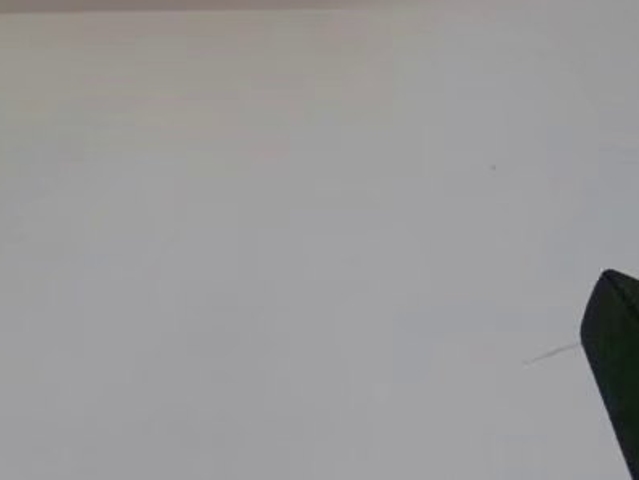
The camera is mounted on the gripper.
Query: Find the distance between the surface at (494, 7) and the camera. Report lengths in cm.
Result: 44.7 centimeters.
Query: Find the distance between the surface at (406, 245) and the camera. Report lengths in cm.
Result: 31.2 centimeters.
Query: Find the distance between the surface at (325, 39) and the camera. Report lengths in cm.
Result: 41.3 centimeters.
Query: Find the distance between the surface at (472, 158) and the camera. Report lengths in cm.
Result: 35.3 centimeters.
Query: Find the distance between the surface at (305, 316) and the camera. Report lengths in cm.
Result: 28.2 centimeters.
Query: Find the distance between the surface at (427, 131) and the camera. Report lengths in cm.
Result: 36.5 centimeters.
